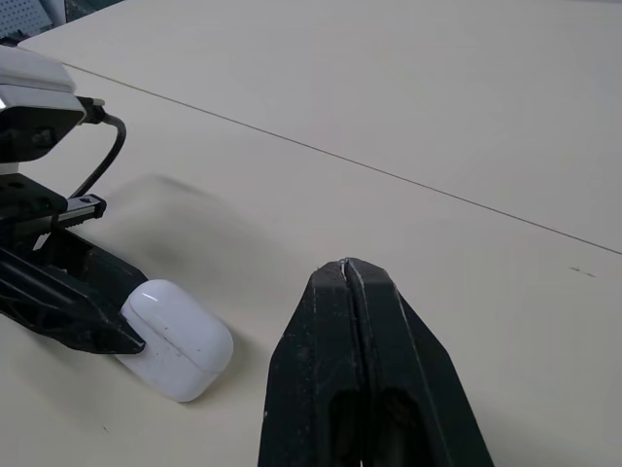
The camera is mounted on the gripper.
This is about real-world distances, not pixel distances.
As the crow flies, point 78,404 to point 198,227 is 121 millimeters.
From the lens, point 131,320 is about 160 millimeters away.
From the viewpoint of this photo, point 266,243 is 240 millimeters away.
